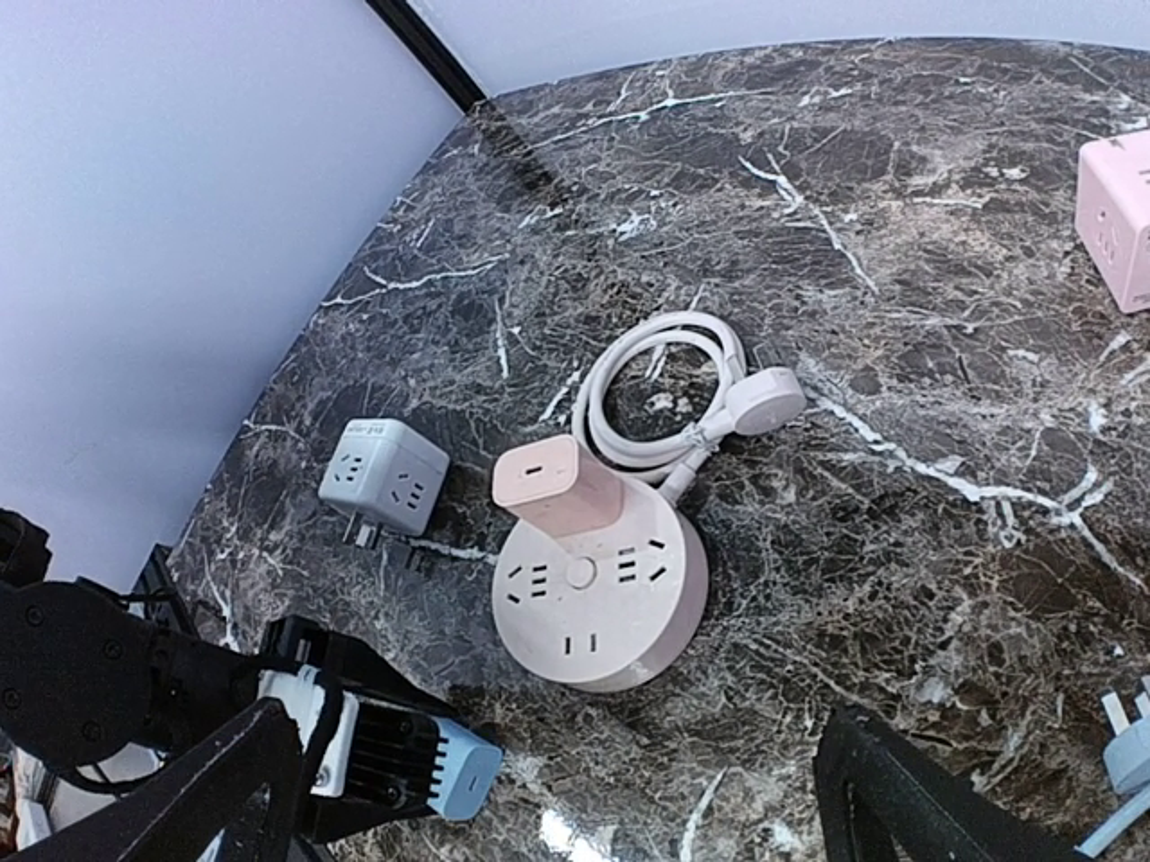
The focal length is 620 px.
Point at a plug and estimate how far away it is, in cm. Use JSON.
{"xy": [385, 471], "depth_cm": 35.5}
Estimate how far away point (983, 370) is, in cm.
23.7
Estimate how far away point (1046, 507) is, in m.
0.20
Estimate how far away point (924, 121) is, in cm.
32.3
